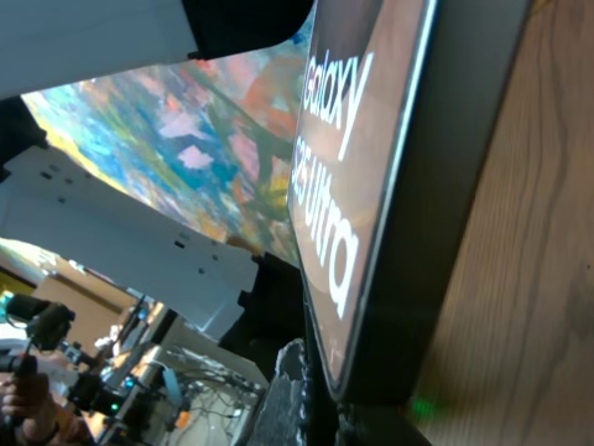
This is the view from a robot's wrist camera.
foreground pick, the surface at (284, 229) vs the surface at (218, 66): surface at (218, 66)
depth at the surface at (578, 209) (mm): 313
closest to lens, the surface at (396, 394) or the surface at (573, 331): surface at (396, 394)
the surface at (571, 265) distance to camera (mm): 291
